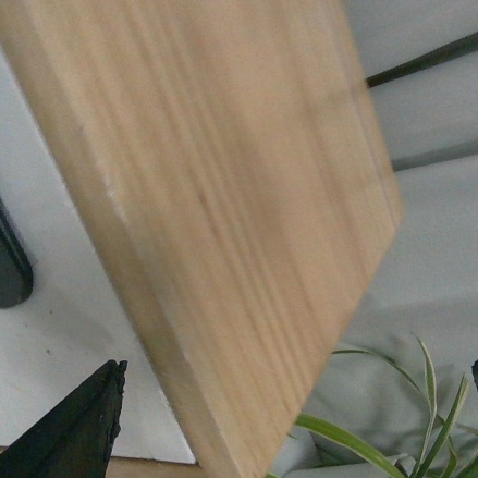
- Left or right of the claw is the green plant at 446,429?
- right
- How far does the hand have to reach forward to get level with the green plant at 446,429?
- 0.200 metres
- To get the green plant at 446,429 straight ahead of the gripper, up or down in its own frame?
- down
